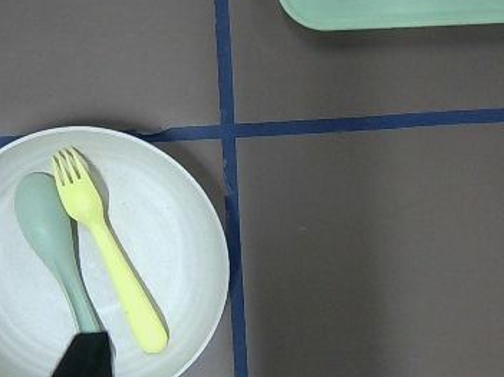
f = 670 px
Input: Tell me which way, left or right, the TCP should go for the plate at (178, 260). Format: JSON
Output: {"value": "left"}
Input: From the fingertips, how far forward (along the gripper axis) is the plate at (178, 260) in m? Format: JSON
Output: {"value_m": 0.314}
